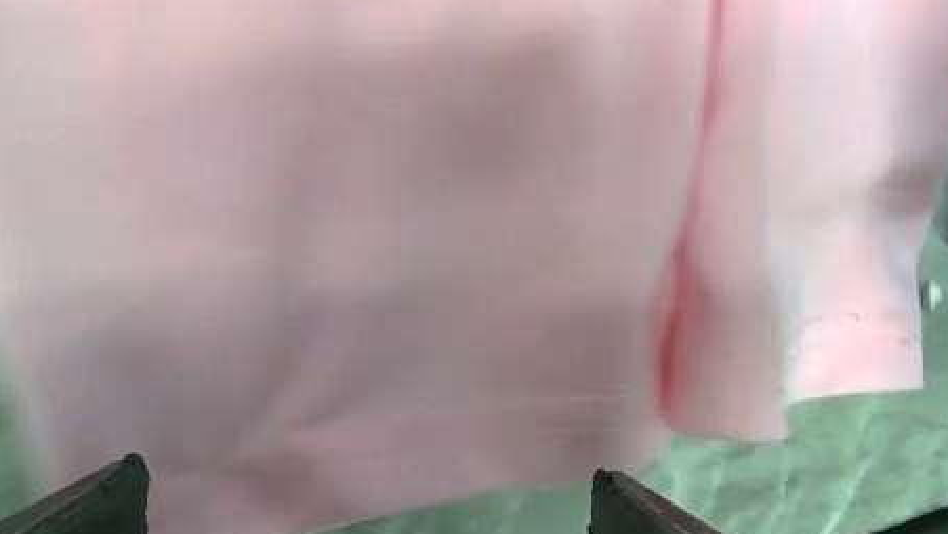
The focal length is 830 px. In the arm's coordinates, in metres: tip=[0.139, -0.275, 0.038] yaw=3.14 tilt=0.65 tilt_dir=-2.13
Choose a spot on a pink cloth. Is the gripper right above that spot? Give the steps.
Pink cloth: pixel (385, 192)
Spot straight below the gripper: (322, 429)
Error right in the image ~ 0.014 m
Error up in the image ~ 0.049 m
Image right, in the arm's axes = (cos(yaw), sin(yaw)) = (cos(3.14), sin(3.14)) = (-1.000, 0.002)
Image up, in the arm's axes = (-sin(yaw), cos(yaw)) = (-0.002, -1.000)
Move = error right * image right + error up * image up = 0.014 * (-1.000, 0.002) + 0.049 * (-0.002, -1.000) = (-0.014, -0.049) m
Goal = tip + move = (0.139, -0.275) + (-0.014, -0.049) = (0.125, -0.324) m
Distance to move = sqrt((-0.014)**2 + (-0.049)**2) = 0.051 m
Lined up (within 0.02 m)? 0.051 >= 0.02, so no
